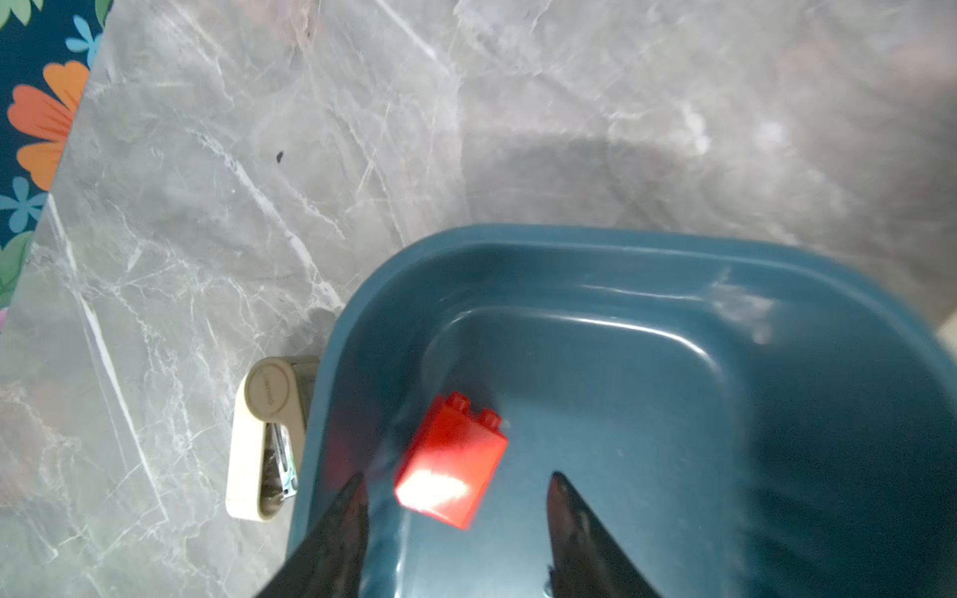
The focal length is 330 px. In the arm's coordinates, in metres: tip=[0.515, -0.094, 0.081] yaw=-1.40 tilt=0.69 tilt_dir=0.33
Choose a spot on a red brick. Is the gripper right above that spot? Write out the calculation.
Red brick: at (449, 462)
Spot straight below the gripper: (475, 463)
Offset right in the image ≈ -0.010 m
Offset up in the image ≈ 0.001 m
Image right, in the arm's axes = (cos(yaw), sin(yaw)) = (cos(-1.40), sin(-1.40)) = (0.170, -0.985)
Image up, in the arm's axes = (-sin(yaw), cos(yaw)) = (0.985, 0.170)
Move = offset right * image right + offset up * image up = -0.010 * (0.170, -0.985) + 0.001 * (0.985, 0.170) = (-0.001, 0.010) m
New position = tip + move = (0.515, -0.094) + (-0.001, 0.010) = (0.514, -0.084) m
Length of the move = sqrt((-0.001)^2 + 0.010^2) = 0.010 m
Lined up (within 0.02 m)? 0.010 < 0.02, so yes
